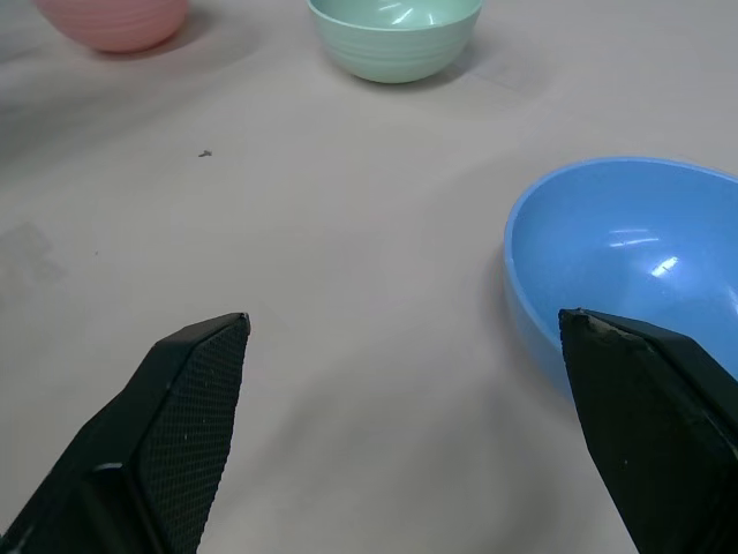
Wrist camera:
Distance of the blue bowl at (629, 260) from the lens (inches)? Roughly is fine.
~9 inches
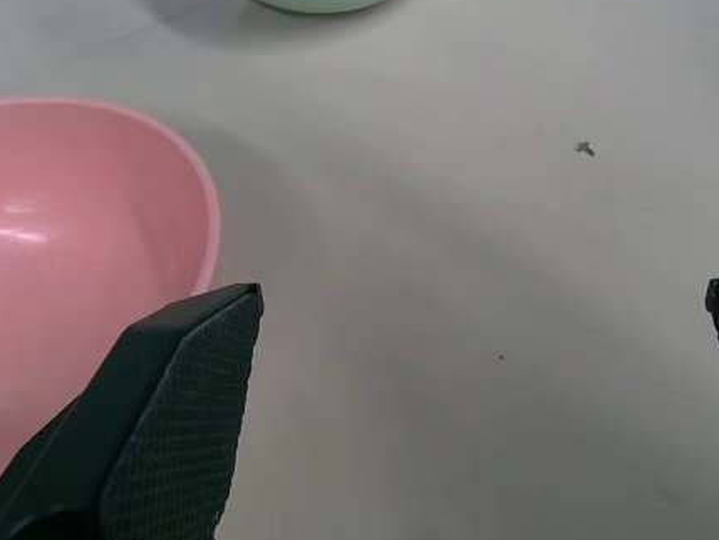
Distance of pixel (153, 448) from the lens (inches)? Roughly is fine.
~3 inches
